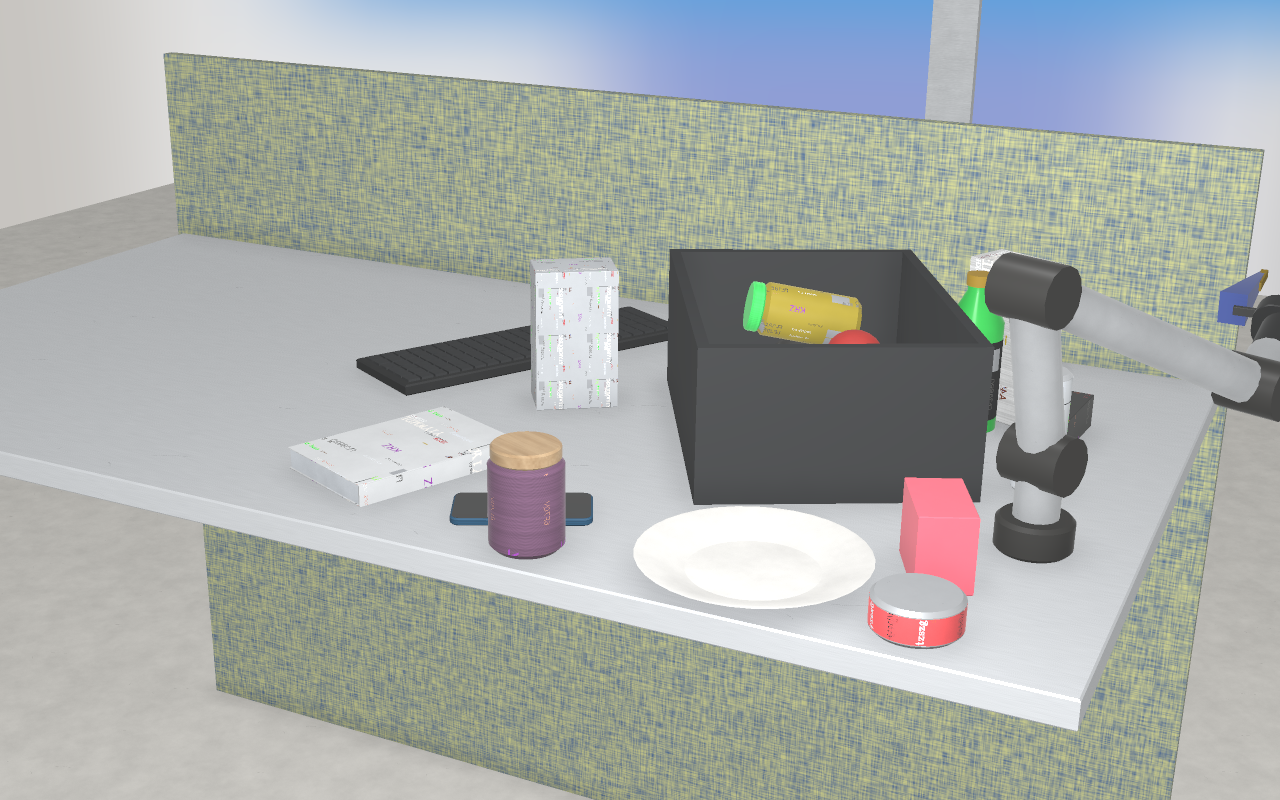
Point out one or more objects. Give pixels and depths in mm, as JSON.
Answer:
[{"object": "jar", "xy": [799, 313], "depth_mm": 1844}, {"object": "keyboard", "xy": [488, 355], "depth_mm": 2071}]

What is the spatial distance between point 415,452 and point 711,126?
0.764 m

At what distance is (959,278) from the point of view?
2159 millimetres

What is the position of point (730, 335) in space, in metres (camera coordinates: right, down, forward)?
(0.113, -0.081, 2.011)

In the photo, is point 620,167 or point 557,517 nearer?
point 557,517

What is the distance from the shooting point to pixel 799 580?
4.887 ft

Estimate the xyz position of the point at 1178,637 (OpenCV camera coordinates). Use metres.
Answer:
(0.727, 0.321, 2.174)

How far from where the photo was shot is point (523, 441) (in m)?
1.531

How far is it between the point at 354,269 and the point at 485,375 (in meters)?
0.583

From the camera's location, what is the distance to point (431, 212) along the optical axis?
2.498 meters

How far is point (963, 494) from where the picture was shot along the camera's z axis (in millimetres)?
1498

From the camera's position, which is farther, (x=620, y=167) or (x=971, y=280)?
(x=620, y=167)

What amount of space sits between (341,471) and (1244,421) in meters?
3.469

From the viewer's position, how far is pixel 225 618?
2.964 meters

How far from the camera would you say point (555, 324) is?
1893mm

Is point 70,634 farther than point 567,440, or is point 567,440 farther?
point 70,634

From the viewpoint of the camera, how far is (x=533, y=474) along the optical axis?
150.1 cm

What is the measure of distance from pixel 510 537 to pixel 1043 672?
502 millimetres
